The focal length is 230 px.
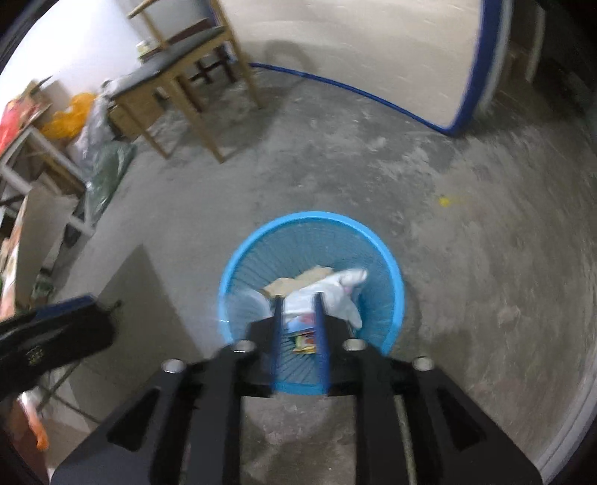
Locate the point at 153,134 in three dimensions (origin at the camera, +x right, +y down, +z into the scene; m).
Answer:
(-0.811, -0.641, 1.005)

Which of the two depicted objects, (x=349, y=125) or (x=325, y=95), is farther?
(x=325, y=95)

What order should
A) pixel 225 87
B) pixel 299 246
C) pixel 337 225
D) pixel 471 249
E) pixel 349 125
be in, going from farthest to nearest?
pixel 225 87 → pixel 349 125 → pixel 471 249 → pixel 299 246 → pixel 337 225

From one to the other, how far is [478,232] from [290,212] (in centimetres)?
50.1

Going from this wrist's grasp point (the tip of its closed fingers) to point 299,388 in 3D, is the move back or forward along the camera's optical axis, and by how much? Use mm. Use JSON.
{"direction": "forward", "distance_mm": 115}

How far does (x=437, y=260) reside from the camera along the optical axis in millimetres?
456

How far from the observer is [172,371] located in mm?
61

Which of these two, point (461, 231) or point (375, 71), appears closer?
point (461, 231)

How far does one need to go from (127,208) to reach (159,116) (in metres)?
0.733

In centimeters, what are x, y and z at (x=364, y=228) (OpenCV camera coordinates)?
(9.1, -2.5, 29.7)

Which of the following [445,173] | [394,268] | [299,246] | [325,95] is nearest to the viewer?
[394,268]

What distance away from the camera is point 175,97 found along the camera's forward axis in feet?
1.529

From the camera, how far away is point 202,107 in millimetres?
939

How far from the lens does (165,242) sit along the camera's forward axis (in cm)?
66.3

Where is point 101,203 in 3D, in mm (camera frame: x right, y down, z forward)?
(-1012, -224, 859)

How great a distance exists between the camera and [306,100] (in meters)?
0.774

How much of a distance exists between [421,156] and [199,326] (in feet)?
2.556

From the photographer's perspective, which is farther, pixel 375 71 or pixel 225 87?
pixel 225 87

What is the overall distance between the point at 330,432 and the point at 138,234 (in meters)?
0.869

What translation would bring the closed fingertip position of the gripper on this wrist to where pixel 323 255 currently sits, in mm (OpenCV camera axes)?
(49, -21, 290)

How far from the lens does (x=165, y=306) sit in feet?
1.894

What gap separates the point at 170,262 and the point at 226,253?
8.18 inches

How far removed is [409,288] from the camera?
1.478 feet

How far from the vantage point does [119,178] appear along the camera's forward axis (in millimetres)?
923

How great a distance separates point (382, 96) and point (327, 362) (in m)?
0.891

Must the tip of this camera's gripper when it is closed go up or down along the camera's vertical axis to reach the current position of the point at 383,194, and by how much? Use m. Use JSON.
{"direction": "up", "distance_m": 0.169}

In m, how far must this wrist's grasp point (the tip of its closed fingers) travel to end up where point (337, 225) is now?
0.211
